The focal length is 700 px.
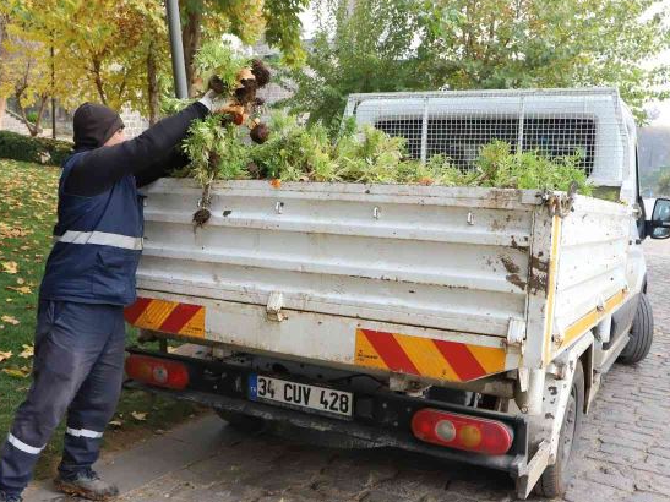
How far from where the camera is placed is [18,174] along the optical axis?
1514 cm

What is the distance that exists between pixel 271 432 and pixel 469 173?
2104mm

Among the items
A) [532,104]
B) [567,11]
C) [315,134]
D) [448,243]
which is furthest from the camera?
[567,11]

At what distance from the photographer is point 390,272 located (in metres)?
2.92

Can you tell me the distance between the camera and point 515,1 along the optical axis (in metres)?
14.0

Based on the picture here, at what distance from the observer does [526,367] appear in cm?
270

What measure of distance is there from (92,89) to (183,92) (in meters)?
15.1

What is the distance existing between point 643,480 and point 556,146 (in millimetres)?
2315

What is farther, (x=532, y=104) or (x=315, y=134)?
(x=532, y=104)

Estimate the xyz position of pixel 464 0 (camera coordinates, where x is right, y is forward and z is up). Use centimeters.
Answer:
(251, 1368, 485)

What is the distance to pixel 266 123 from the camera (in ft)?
11.4

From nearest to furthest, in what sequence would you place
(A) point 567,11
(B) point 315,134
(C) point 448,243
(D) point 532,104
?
(C) point 448,243 → (B) point 315,134 → (D) point 532,104 → (A) point 567,11

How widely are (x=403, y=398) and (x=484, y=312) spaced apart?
62 centimetres

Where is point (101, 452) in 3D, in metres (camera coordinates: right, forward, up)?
(-1.37, 4.03, -1.18)

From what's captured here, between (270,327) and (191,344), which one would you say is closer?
(270,327)

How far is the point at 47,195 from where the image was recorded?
12626 millimetres

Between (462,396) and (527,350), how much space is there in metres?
0.86

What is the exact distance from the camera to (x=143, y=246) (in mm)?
3563

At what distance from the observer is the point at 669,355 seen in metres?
7.56

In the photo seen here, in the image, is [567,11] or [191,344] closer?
[191,344]

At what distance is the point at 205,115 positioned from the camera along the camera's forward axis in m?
3.23

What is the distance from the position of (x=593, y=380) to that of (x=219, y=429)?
2379mm

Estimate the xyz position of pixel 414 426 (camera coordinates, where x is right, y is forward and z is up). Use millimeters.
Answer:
(354, 3092, -783)
